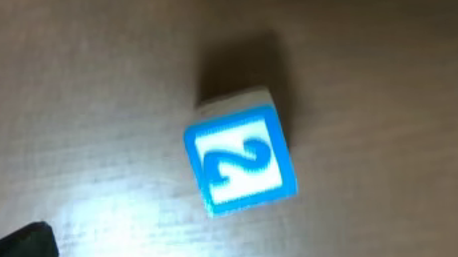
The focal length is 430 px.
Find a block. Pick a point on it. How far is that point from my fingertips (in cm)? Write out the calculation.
Where the fingertips would meet: pixel (260, 255), depth ≈ 9.5 cm
Block: pixel (236, 147), depth ≈ 13.2 cm
Ahead = object depth − fingertip depth = 13.2 − 9.5 = 3.7 cm
Right of the fingertips ≈ -0.7 cm
Down from the fingertips ≈ -1.9 cm
Distance = √(ahead² + right² + down²) = √(3.7² + (-0.7)² + (-1.9)²) = 4.2 cm
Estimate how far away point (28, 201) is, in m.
0.163
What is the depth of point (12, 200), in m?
0.163
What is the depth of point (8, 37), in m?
0.153
